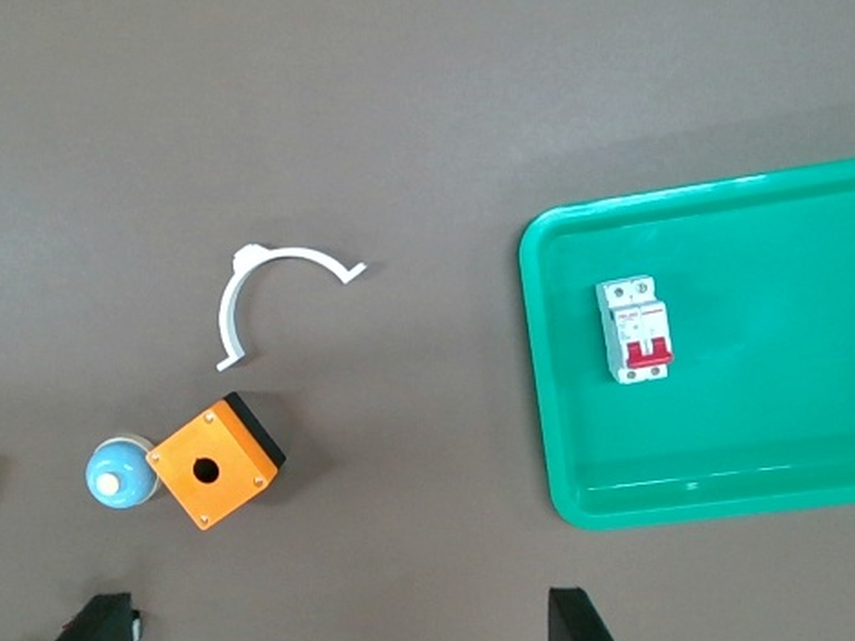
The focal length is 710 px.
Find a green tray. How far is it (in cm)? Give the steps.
Position in the image: (810, 284)
Endpoints: (739, 178), (777, 511)
Size in the image = √((777 − 739)² + (511 − 178)²) = 335 px
Real size ≈ 26.3 cm
Depth = focal length × real size / size in the image = 710 × 26.3 / 335 = 55.7 cm
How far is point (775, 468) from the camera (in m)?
0.570
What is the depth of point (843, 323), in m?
0.548
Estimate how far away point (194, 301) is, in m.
0.603
